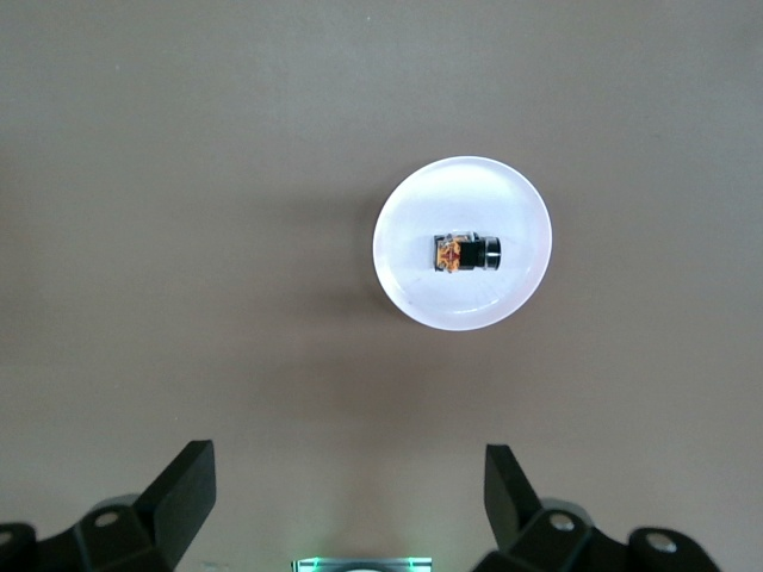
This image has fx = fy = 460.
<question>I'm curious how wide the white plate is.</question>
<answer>Somewhere near 18.4 centimeters.</answer>
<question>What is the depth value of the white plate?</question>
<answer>The depth is 47.5 centimeters.</answer>
